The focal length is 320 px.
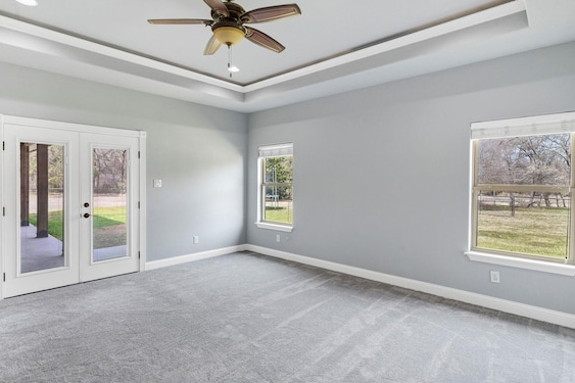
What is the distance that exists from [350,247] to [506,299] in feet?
6.27

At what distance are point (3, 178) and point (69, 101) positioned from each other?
120cm

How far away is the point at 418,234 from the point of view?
13.5 feet

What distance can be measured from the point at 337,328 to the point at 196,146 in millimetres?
3728

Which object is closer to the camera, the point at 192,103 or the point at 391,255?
the point at 391,255

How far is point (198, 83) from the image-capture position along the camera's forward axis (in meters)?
4.73

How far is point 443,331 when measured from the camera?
9.97ft

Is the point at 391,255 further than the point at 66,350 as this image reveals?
Yes

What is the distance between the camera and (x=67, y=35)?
3346 mm

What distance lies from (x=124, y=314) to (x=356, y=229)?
3.14 metres

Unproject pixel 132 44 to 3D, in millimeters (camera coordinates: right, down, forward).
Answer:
(-1824, -1726, 3654)

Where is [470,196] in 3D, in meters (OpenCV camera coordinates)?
(2.09, 0.06, 3.76)

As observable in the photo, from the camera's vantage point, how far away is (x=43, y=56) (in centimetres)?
335

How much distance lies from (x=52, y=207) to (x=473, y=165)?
5126 mm

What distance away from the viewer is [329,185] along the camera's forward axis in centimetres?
502

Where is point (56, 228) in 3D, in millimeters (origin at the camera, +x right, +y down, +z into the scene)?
(-2938, 467, 3962)

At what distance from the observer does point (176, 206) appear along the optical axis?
17.0ft

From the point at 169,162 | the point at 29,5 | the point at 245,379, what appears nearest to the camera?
the point at 245,379

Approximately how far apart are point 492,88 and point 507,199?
1224 mm

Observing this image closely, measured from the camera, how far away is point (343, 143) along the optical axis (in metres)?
4.83

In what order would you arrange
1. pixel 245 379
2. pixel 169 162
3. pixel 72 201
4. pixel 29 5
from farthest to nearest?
pixel 169 162 → pixel 72 201 → pixel 29 5 → pixel 245 379

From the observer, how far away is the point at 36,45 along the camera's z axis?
127 inches
